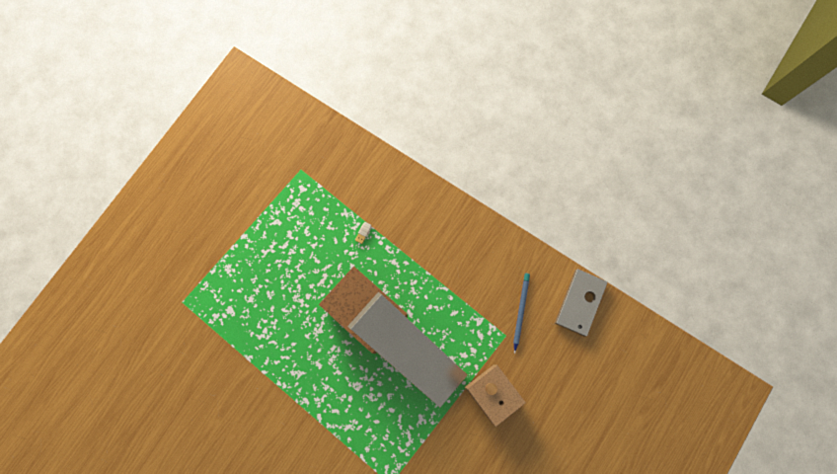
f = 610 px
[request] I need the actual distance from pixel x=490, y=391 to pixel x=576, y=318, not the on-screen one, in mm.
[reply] 176 mm
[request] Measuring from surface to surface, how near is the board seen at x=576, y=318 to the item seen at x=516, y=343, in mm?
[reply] 48 mm
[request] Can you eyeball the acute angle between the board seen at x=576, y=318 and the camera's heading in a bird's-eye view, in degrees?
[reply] 22 degrees
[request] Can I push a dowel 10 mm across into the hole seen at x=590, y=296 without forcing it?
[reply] Yes
